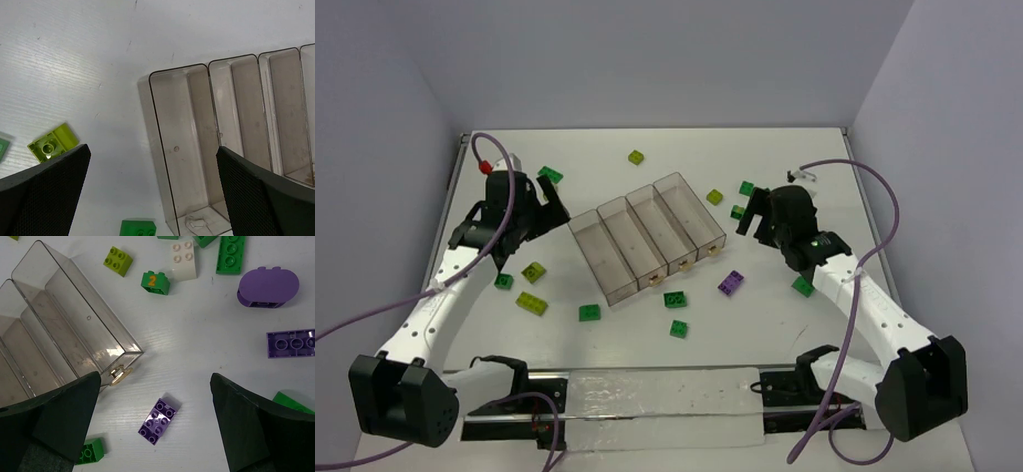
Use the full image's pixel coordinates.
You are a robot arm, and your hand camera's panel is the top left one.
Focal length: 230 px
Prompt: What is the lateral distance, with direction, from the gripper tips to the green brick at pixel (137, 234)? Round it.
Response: Roughly 3 cm left.

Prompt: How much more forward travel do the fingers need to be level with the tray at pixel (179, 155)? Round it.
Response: Approx. 10 cm.

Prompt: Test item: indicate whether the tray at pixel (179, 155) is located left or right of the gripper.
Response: That's right.

